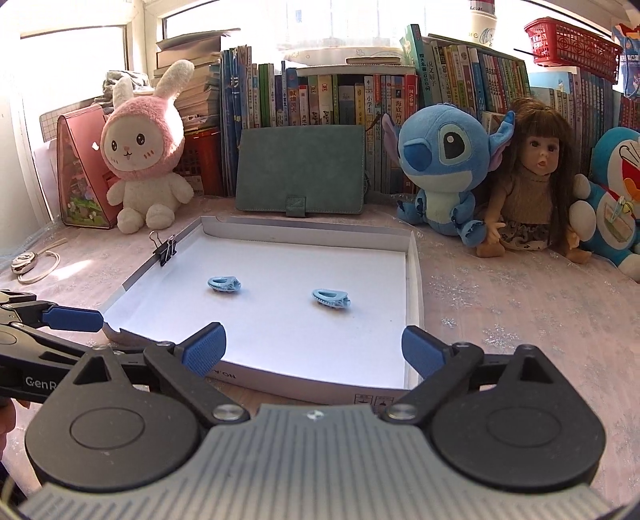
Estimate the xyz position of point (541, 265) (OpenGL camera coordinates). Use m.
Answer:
(0.314, -0.015, -0.328)

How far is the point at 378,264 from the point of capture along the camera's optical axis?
0.34 meters

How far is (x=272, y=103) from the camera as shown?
0.48 m

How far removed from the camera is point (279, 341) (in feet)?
0.83

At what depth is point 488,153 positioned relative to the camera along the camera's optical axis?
0.32m

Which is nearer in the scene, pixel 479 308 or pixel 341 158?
pixel 479 308

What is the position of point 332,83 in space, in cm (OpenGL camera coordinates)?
(2.8, 29.6, -45.5)

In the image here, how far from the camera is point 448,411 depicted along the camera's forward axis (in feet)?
0.17

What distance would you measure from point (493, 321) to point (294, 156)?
37.5 centimetres

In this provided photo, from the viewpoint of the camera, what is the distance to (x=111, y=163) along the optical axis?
1.360 ft

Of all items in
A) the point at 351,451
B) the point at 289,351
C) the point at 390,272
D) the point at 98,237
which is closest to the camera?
the point at 351,451

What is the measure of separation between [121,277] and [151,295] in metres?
0.08

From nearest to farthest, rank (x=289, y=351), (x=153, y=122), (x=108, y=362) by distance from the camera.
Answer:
(x=108, y=362) < (x=289, y=351) < (x=153, y=122)

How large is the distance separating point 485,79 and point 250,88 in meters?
0.42

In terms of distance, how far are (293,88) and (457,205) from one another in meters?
0.34

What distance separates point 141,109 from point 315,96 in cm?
29.8

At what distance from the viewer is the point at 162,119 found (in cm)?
39.1

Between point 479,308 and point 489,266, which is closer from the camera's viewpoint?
point 479,308

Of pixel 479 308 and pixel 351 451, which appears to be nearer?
pixel 351 451

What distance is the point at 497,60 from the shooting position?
0.38 meters

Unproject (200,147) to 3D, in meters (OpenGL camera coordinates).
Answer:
(-0.216, 0.201, -0.504)

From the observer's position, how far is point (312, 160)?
1.513 ft

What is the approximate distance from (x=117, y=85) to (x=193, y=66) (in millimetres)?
164
